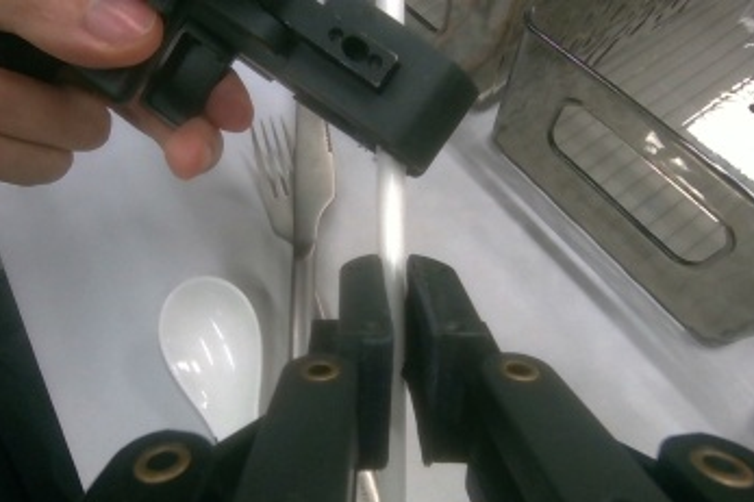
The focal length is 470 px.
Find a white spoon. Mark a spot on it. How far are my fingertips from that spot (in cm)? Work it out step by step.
Where the fingertips would meet: at (388, 288), depth ≈ 11.2 cm
White spoon: at (209, 324), depth ≈ 20.8 cm
Ahead = object depth − fingertip depth = 20.8 − 11.2 = 9.6 cm
Right of the fingertips ≈ -7.1 cm
Down from the fingertips ≈ 2.2 cm
Distance = √(ahead² + right² + down²) = √(9.6² + (-7.1)² + 2.2²) = 12.1 cm
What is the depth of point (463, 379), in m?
0.071
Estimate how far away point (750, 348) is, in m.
0.208
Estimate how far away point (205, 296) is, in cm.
20.8
